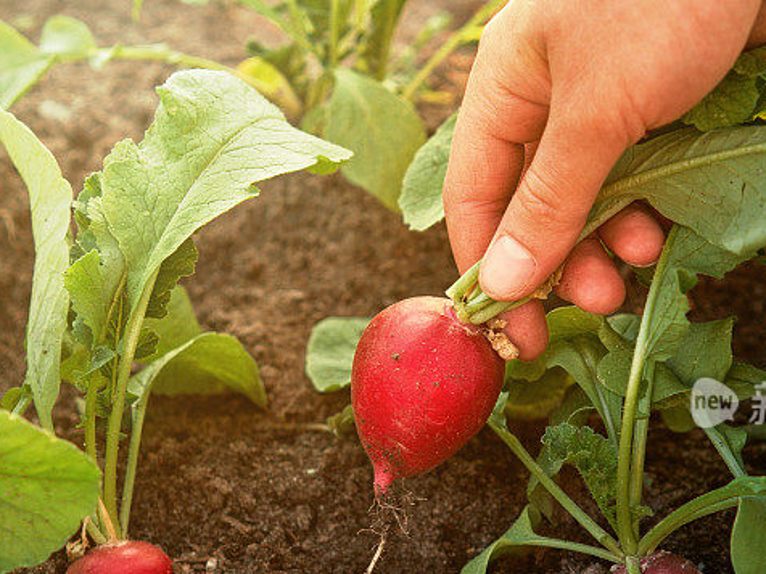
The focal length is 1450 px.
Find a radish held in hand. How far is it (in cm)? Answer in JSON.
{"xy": [420, 386], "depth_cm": 40.1}
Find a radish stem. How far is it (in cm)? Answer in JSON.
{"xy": [631, 417], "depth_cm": 39.5}
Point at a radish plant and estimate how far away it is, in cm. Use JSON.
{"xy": [140, 301], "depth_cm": 39.7}
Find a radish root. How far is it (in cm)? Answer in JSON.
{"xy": [382, 531], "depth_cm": 41.3}
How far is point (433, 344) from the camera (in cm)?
40.2
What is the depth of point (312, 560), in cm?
42.5
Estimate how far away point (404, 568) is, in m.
0.427
